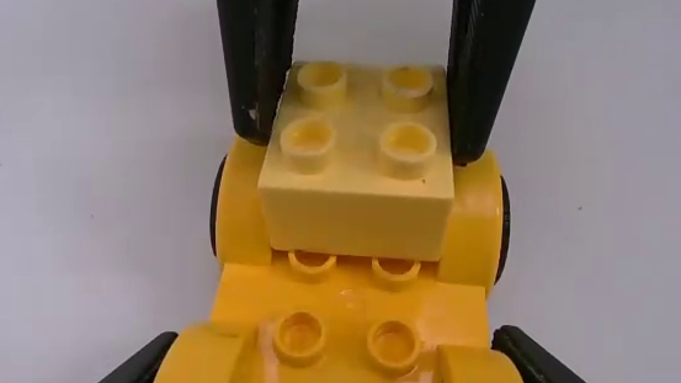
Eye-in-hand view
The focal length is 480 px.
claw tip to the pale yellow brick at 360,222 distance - 29 millimetres
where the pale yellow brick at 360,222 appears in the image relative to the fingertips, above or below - above
